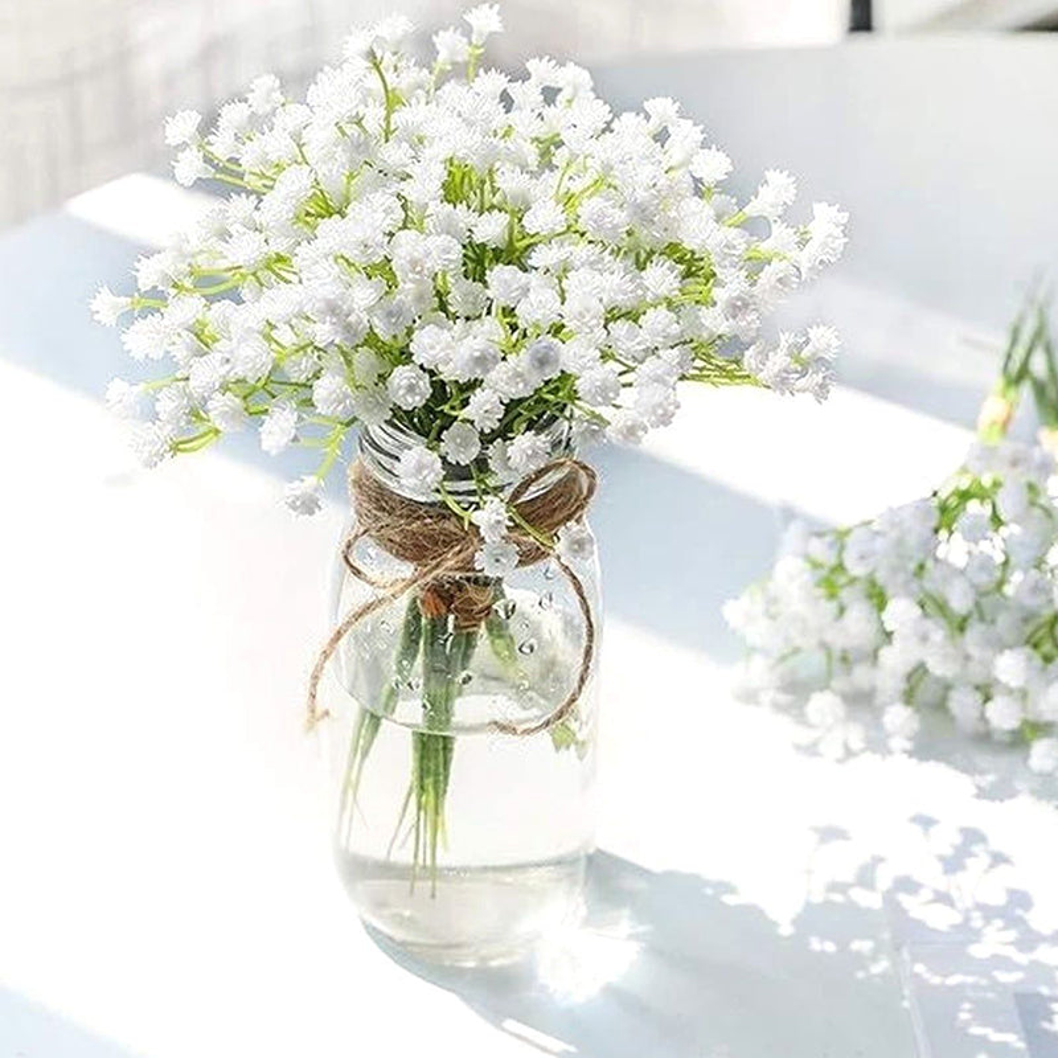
Question: I need the width of the clear glass vase at <463, 745>. (in cm) Answer in JSON.
Answer: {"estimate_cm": 8.2}

Question: Work out how long the clear glass vase at <463, 745> is. (in cm) Answer in JSON.
Answer: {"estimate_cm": 16.6}

Question: In the actual world, the clear glass vase at <463, 745> is how far from the green stem in water at <384, 709> (cm)? Answer in JSON.
Answer: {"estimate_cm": 2.7}

Question: Find the distance between the green stem in water at <384, 709> and the camera. (in cm) Answer in JSON.
Answer: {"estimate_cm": 116.1}

Question: From where this photo was taken, how far away is the clear glass vase at <463, 745> (cm)? Answer in JSON.
Answer: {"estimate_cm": 115.7}

